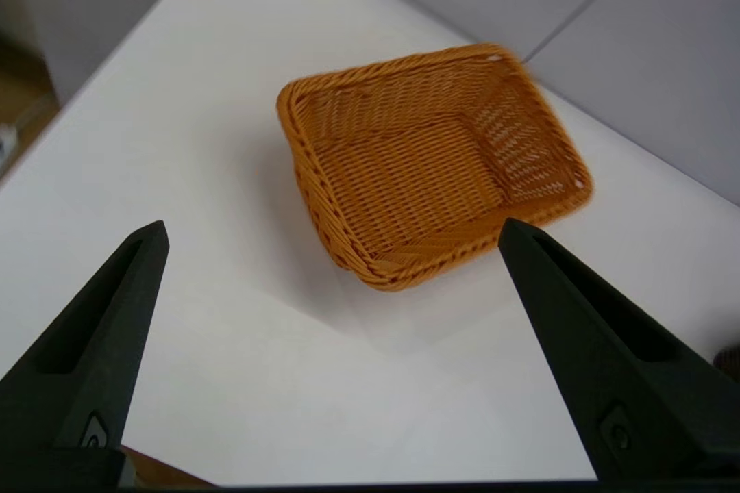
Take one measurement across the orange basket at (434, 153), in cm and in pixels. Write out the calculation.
Real span ≈ 19.4 cm
Opposite edges: (386, 61), (477, 254)
Span in the image = √((477 - 386)² + (254 - 61)²) = 213 px
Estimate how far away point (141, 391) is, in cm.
34.1
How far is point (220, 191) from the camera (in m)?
0.415
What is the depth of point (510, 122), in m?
0.485
